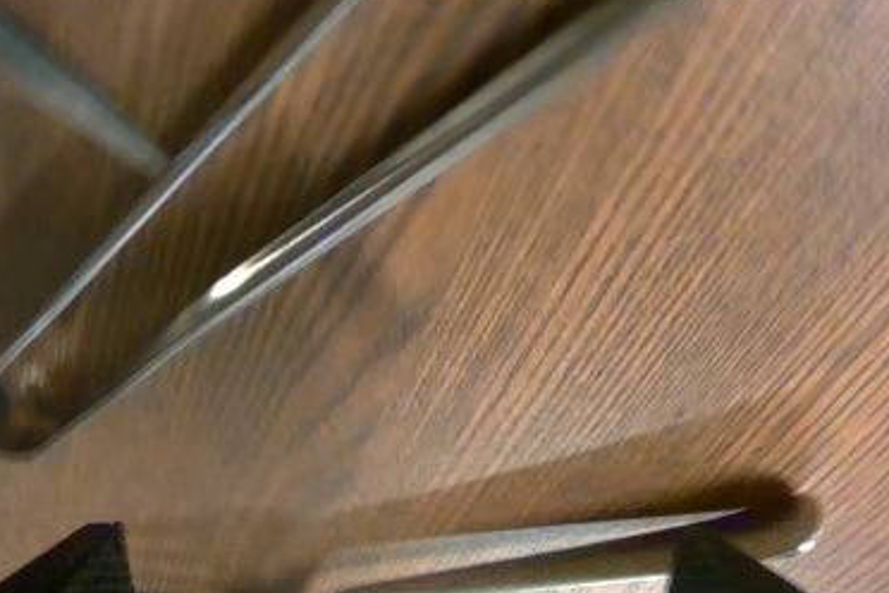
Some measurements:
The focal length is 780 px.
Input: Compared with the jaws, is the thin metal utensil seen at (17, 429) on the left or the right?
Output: left
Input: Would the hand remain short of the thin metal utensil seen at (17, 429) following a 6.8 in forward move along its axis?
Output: No.
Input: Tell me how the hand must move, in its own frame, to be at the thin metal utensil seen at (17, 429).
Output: Left by 3.9 in; down by 1.9 in; forward by 3.8 in.
